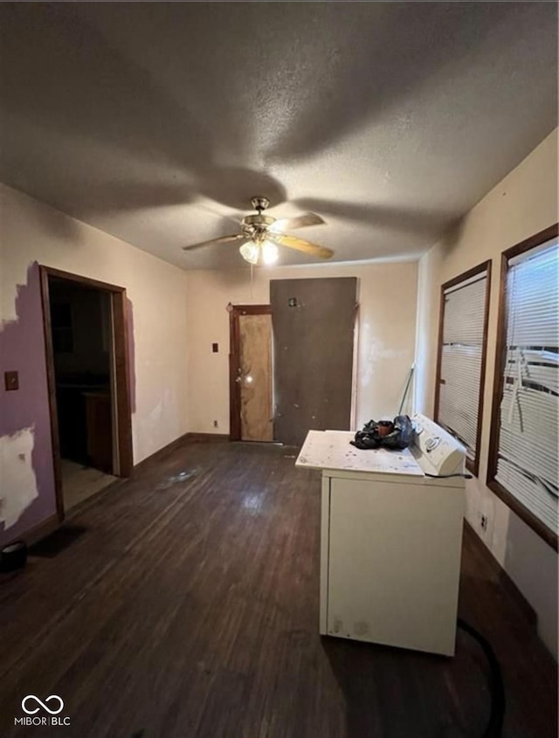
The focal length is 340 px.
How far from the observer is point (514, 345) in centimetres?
191

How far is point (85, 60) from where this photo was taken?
1.20 m

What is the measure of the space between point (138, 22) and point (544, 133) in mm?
1766

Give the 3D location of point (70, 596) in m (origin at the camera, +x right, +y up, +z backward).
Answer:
(-1.18, -1.29, -1.91)

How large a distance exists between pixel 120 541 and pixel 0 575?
26.5 inches

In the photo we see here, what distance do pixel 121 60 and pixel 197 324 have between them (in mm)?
3663

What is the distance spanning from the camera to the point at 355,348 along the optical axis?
174 inches

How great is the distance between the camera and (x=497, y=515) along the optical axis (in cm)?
205

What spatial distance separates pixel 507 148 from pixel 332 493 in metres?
1.93

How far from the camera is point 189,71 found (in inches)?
48.7

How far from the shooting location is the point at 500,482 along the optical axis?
2.02m

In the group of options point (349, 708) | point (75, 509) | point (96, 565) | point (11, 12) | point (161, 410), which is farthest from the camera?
point (161, 410)

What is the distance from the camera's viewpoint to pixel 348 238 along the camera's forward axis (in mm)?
3236

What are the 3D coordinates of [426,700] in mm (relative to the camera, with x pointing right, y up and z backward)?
(588, -1327, -1349)

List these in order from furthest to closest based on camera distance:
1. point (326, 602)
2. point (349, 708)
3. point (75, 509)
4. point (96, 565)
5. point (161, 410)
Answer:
point (161, 410) > point (75, 509) > point (96, 565) > point (326, 602) > point (349, 708)

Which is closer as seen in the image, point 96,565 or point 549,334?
point 549,334

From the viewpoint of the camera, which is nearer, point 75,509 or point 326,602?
point 326,602

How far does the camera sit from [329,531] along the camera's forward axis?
1.56m

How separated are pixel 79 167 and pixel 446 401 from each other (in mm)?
3126

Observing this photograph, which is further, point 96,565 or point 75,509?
point 75,509

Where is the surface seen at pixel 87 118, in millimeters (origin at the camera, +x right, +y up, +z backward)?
(-849, 1109, -1493)

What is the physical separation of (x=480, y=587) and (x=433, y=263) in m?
2.83

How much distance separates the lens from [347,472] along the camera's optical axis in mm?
1513
